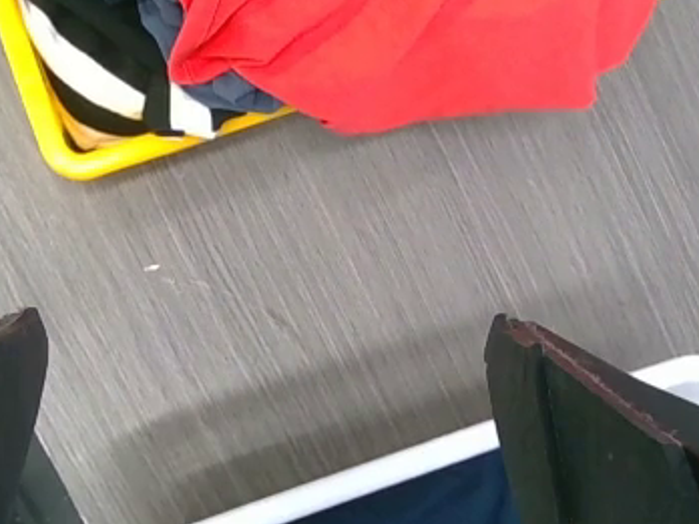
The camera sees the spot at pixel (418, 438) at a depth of 48.3 centimeters.
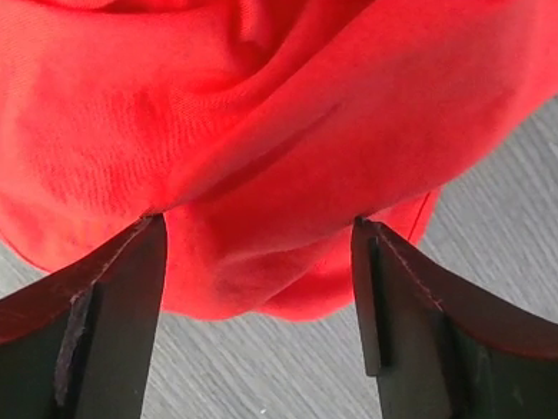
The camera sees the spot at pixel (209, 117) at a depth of 12.8 centimeters.
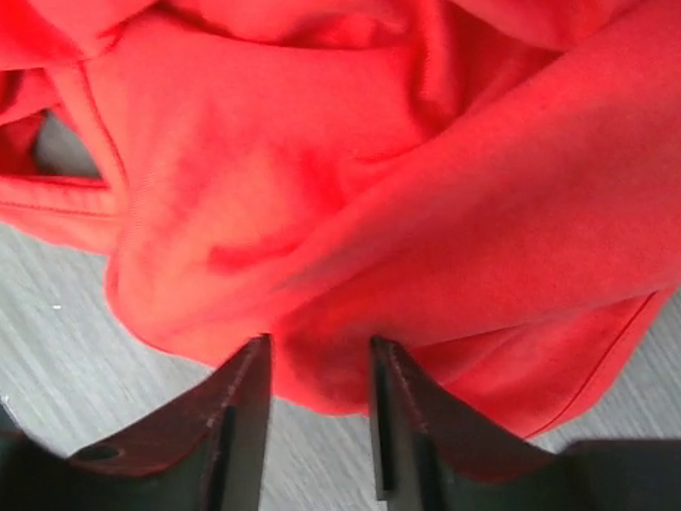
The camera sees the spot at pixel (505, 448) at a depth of 7.7 centimeters.
